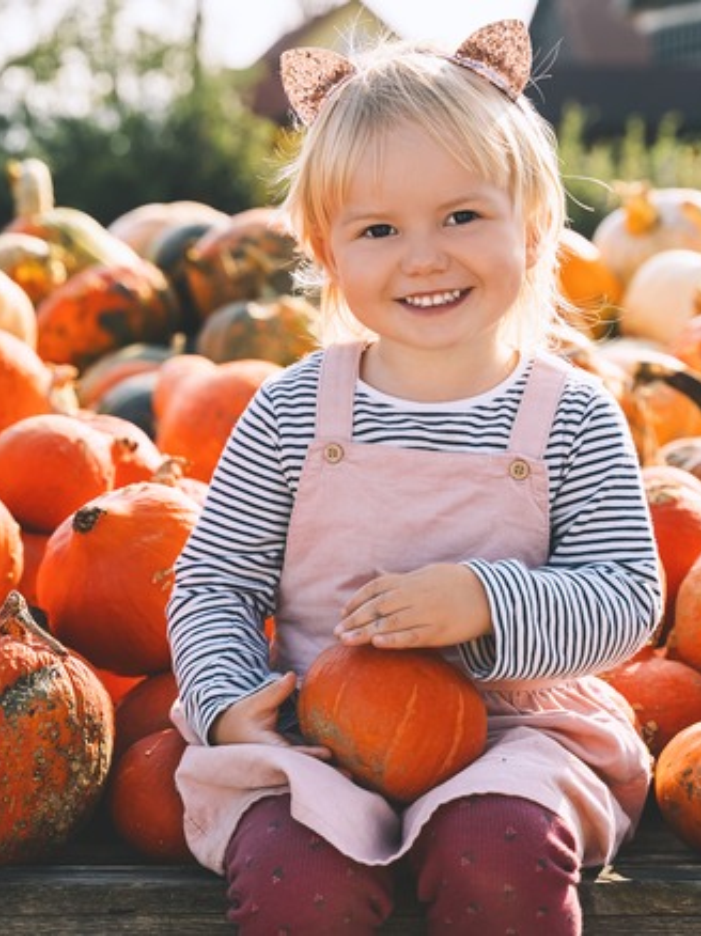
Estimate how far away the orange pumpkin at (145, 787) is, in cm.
222.7
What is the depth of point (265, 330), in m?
4.727
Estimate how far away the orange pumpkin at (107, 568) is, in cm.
258.8
